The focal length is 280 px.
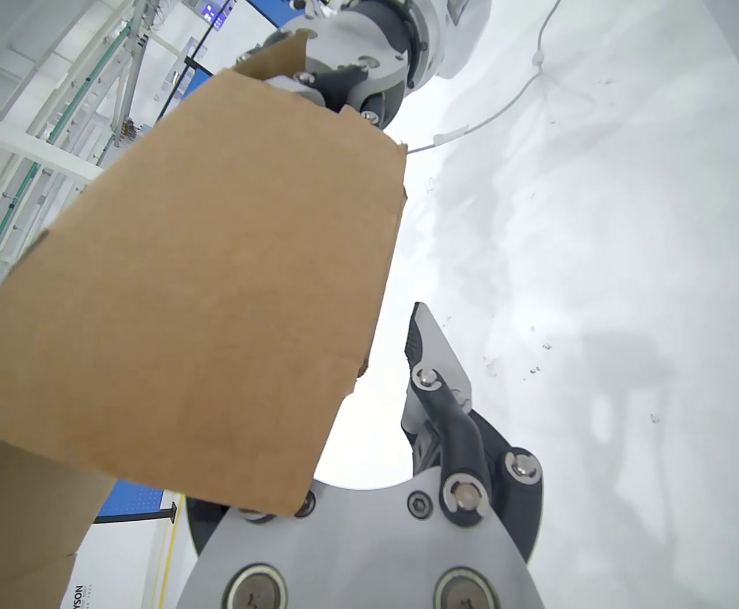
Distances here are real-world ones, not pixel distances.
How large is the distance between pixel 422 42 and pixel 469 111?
21.4 cm

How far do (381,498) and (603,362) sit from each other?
8.20 inches

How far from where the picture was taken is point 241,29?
123.08 inches

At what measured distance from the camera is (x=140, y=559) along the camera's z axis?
2.027 meters

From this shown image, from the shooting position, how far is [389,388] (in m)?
0.306

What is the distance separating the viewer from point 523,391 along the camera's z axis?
0.216 meters

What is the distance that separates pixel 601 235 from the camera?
207 mm

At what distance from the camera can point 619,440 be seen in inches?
6.59

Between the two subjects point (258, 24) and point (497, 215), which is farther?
point (258, 24)

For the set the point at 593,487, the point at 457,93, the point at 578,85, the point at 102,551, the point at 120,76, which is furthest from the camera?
the point at 120,76

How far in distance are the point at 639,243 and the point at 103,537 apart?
3.272 metres

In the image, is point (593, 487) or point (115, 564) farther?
point (115, 564)

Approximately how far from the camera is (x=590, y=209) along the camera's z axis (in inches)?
8.53

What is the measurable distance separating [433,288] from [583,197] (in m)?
0.153

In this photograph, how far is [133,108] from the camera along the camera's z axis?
4.078 meters

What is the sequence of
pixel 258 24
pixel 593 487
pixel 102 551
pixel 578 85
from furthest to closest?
pixel 258 24
pixel 102 551
pixel 578 85
pixel 593 487

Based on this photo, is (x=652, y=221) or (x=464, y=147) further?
(x=464, y=147)

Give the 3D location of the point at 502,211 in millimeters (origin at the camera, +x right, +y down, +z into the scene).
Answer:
(142, -100, 272)

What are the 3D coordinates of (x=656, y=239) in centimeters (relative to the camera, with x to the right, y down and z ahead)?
(21.1, -5.2, 18.1)

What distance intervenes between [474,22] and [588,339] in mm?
263

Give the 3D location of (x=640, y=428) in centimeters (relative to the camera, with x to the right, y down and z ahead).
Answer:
(17.9, 7.5, 16.2)

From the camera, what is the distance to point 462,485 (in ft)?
0.200

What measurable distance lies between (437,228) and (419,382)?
27.2 cm
